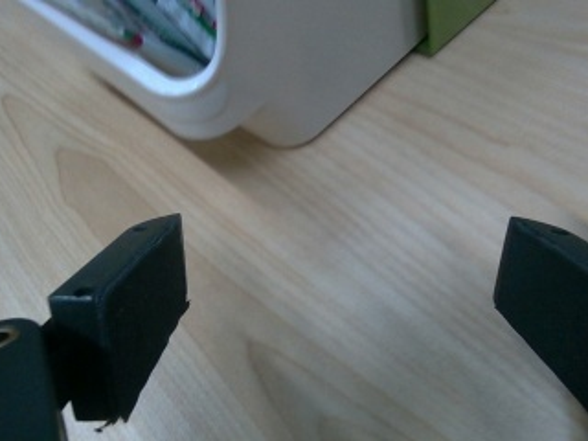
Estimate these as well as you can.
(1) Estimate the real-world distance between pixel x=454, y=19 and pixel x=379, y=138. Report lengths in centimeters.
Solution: About 7.8 centimeters
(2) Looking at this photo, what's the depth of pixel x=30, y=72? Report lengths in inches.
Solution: About 8.5 inches
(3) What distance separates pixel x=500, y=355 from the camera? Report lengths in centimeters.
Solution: About 11.8 centimeters
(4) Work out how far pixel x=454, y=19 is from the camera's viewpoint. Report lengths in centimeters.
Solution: About 19.1 centimeters
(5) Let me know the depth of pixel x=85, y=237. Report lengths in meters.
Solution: About 0.153 meters
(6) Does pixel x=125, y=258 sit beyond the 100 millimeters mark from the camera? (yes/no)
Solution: No
